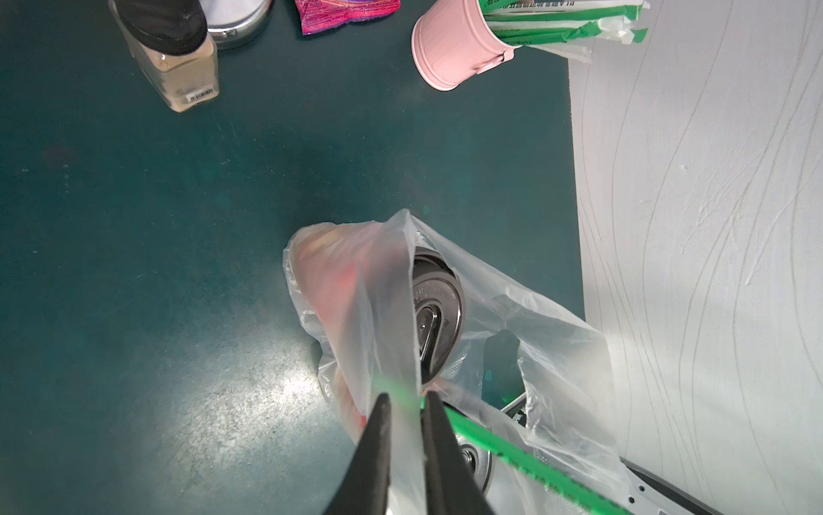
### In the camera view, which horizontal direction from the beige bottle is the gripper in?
Right

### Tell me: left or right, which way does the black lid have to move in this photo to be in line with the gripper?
Right

